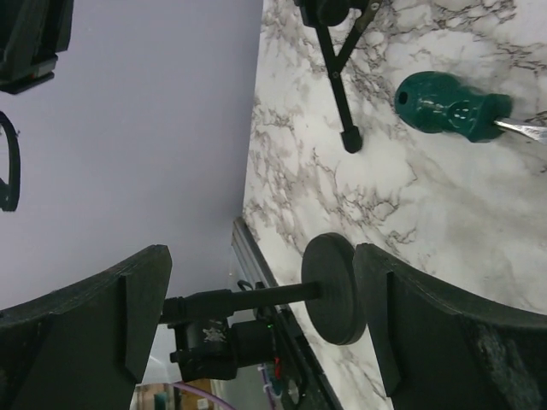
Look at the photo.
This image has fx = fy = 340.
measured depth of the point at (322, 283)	329 mm.
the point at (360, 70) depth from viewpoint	288 mm.
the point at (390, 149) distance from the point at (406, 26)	87 mm.
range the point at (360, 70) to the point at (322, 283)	199 mm.
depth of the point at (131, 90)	545 mm.
